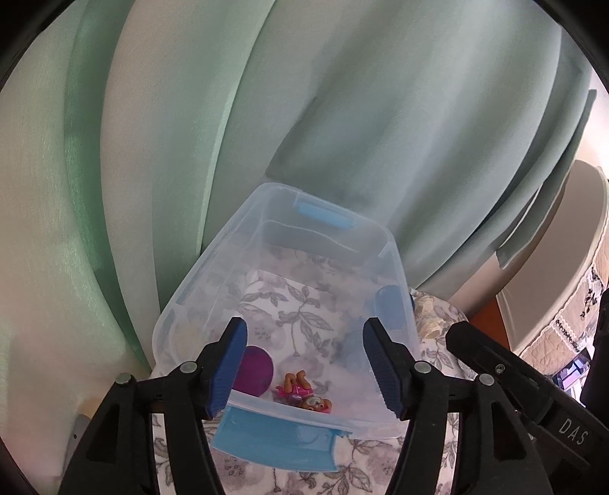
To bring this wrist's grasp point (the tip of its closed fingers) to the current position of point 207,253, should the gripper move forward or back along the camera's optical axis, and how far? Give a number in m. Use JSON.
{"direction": "forward", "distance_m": 0.065}

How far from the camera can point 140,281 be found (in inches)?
8.41

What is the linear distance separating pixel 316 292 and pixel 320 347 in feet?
0.370

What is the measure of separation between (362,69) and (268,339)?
1.333 ft

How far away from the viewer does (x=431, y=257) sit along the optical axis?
42.9 cm

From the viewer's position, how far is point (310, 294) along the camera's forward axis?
419 millimetres

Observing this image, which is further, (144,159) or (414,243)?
(414,243)

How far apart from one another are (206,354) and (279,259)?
34.6cm

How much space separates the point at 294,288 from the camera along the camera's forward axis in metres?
0.417

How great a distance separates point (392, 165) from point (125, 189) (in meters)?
0.344

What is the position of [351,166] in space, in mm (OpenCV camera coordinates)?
(73, -146, 333)

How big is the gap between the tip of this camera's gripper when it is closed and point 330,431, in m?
0.093

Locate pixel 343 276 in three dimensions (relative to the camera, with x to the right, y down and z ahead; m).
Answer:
(0.072, 0.026, 0.423)

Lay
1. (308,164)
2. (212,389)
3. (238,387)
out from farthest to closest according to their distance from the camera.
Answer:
(308,164)
(238,387)
(212,389)

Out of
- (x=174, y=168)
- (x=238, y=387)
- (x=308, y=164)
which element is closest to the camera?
(x=238, y=387)

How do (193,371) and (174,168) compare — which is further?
(174,168)

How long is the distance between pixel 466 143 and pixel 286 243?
36.4 centimetres

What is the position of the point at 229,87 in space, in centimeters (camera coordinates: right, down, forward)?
(-9.3, -22.1, 22.6)

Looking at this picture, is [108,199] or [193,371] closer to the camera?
[193,371]

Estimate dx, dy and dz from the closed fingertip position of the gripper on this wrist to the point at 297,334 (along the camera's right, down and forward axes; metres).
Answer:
(-0.009, 0.076, 0.218)

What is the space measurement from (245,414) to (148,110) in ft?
0.772

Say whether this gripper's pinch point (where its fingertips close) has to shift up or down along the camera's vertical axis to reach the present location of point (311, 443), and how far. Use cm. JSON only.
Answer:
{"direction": "down", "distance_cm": 9.5}

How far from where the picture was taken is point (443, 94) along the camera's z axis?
0.748 ft

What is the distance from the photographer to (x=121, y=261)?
178mm

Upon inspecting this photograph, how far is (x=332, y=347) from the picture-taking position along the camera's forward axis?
34.7cm

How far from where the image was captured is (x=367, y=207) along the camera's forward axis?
0.378 metres

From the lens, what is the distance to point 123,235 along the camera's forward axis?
0.164m
